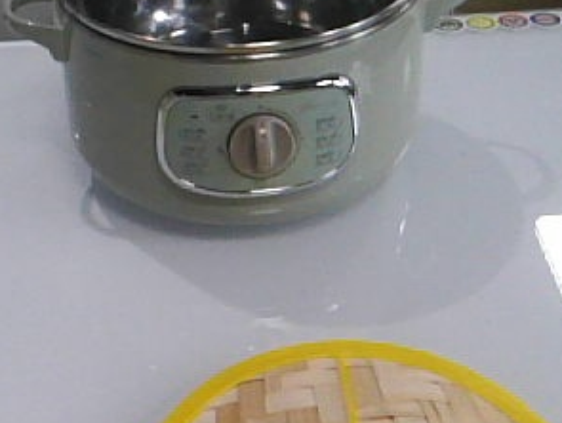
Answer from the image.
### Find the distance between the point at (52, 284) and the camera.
The point at (52, 284) sits about 58.3 cm away.

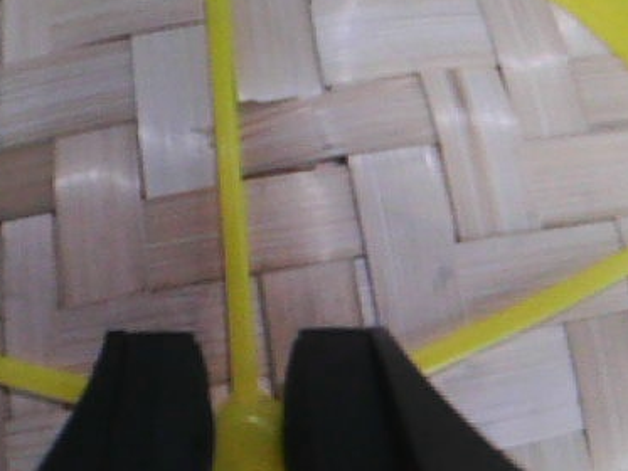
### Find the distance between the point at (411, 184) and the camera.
The point at (411, 184) sits about 14.5 cm away.

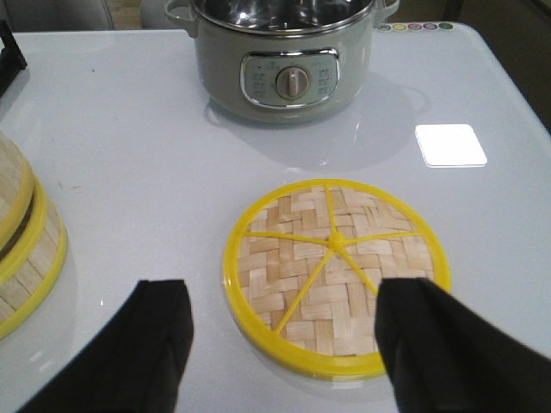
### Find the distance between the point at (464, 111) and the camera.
The point at (464, 111) sits about 60.9 cm away.

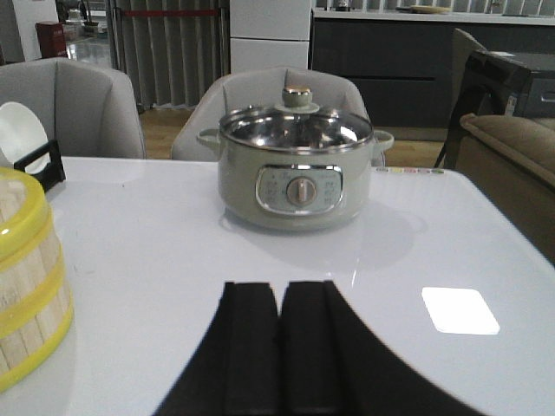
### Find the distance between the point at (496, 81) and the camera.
The point at (496, 81) sits about 183.6 cm away.

